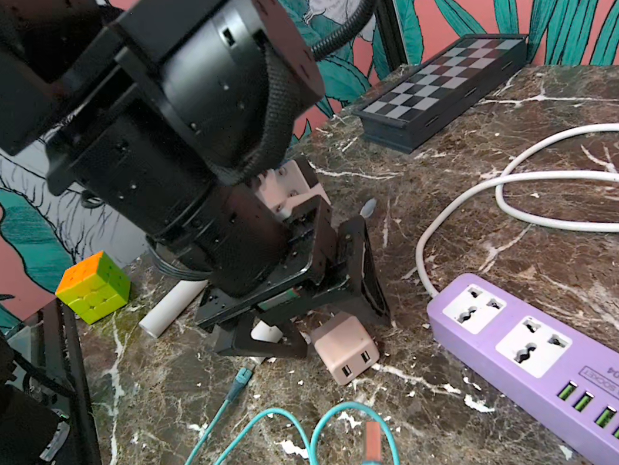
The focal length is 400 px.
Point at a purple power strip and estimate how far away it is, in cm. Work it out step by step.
Pixel: (596, 397)
Edge pixels: (524, 409), (581, 333)
Apparent size = √((581 - 524)² + (409 - 333)²) = 95 px
Real size ≈ 5.6 cm
Depth = focal length · real size / apparent size = 400 · 5.6 / 95 = 23.6 cm
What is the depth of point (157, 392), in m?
0.39
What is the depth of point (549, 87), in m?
0.53
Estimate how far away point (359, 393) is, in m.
0.31
